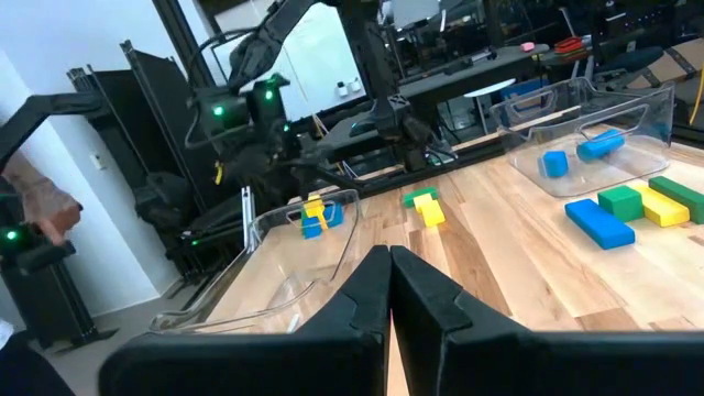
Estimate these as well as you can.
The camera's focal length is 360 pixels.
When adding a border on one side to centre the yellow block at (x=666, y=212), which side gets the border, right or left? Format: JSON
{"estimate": "right"}
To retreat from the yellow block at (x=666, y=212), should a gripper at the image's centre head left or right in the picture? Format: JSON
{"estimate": "left"}
